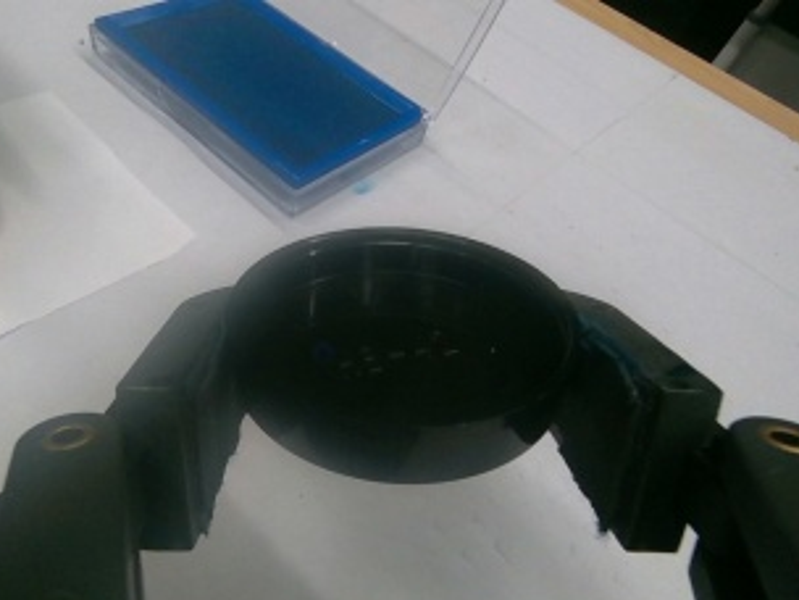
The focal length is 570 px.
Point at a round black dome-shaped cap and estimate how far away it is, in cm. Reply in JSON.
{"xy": [403, 330], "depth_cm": 10.9}
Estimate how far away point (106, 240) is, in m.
0.203
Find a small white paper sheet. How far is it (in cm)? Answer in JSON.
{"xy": [82, 227], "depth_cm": 20.4}
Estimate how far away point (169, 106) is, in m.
0.245
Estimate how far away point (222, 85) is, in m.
0.246
